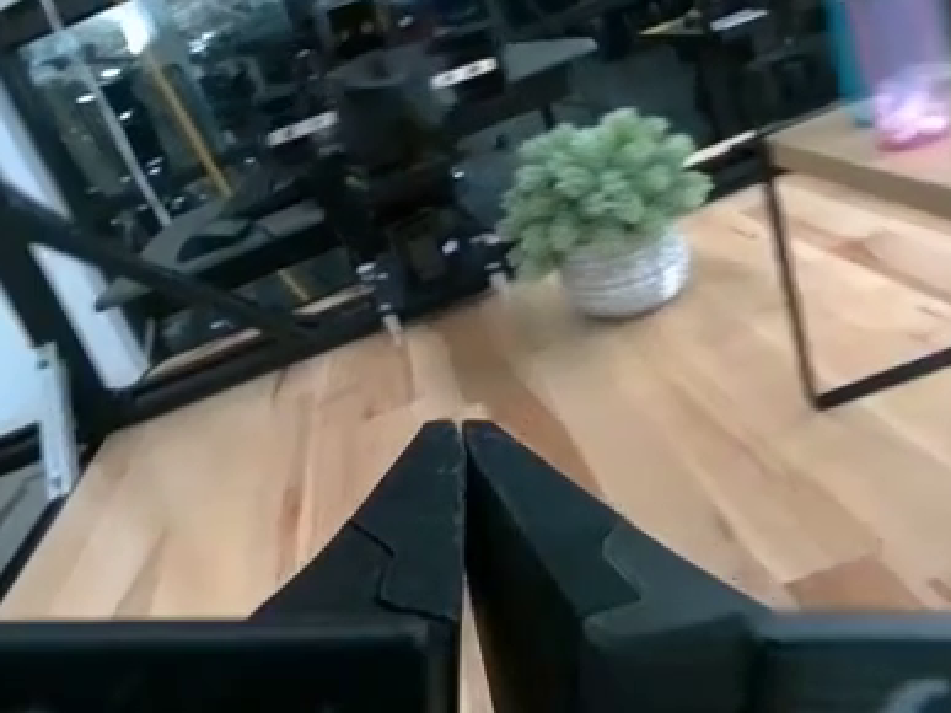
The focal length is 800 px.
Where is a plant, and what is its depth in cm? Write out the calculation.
Pixel: (605, 190)
Edges: (507, 213), (686, 160)
Size in the image = √((686 - 507)² + (213 - 160)²) = 187 px
Real size ≈ 12.7 cm
Depth = focal length · real size / size in the image = 800 · 12.7 / 187 = 54.3 cm
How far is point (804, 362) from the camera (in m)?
0.398
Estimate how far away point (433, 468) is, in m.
0.088
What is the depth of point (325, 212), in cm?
112.7
